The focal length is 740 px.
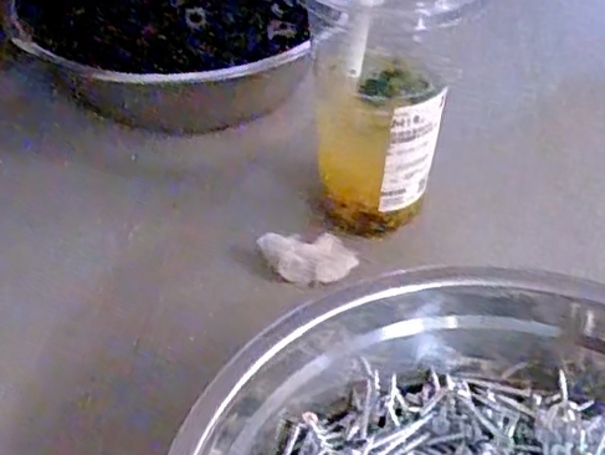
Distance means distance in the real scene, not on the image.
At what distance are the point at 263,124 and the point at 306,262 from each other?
0.152 metres

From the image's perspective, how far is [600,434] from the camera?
0.300m

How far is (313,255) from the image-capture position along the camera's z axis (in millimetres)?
421

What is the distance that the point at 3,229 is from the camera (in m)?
0.559

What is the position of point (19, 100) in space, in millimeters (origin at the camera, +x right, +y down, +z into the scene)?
(-209, -94, 546)

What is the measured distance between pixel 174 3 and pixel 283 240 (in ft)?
0.751

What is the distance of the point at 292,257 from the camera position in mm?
416

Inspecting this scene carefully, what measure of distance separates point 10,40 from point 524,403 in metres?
0.406

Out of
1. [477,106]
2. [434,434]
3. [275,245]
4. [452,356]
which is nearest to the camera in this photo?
[434,434]

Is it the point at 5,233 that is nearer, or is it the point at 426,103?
the point at 426,103

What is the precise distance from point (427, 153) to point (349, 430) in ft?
0.557

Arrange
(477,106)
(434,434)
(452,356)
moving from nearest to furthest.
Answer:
1. (434,434)
2. (452,356)
3. (477,106)

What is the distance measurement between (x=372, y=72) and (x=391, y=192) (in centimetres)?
7.0

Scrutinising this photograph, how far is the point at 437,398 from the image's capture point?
12.80 inches

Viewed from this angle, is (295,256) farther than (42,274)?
No

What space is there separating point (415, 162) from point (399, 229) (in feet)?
0.157

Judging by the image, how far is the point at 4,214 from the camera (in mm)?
559

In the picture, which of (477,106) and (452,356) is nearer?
(452,356)

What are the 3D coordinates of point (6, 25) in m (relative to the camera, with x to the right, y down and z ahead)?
(-0.203, -0.139, 0.507)

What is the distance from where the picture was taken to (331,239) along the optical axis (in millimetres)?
428

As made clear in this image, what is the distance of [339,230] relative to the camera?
0.430 meters

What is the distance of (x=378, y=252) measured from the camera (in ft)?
1.415

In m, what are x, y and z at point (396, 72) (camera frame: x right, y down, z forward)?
(0.056, -0.091, 0.438)
